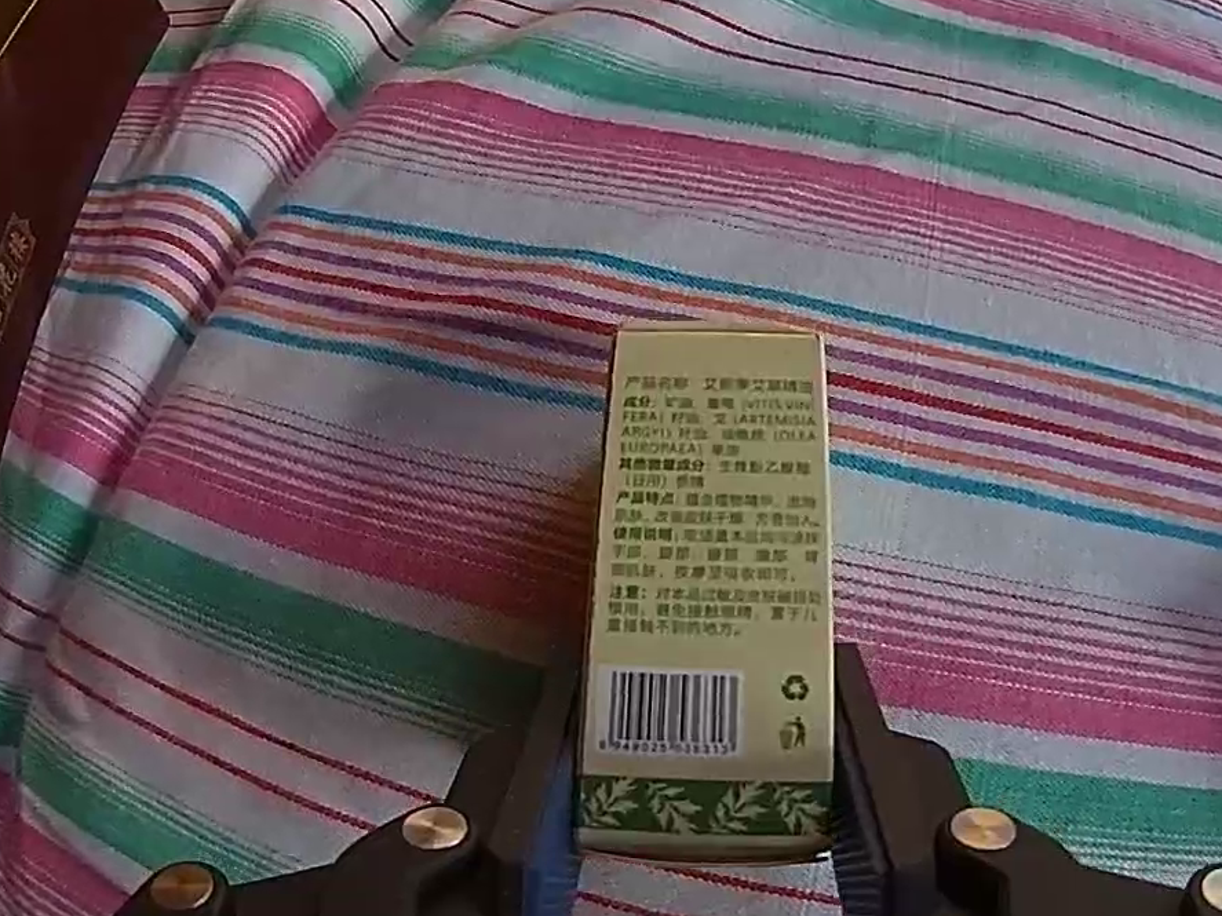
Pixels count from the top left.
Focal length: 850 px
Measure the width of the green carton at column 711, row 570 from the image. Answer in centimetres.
2.9 cm

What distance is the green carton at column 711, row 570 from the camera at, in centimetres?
10.1 cm

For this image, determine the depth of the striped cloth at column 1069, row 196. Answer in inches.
6.8 in

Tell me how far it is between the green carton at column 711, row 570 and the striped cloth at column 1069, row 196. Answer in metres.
0.128 m

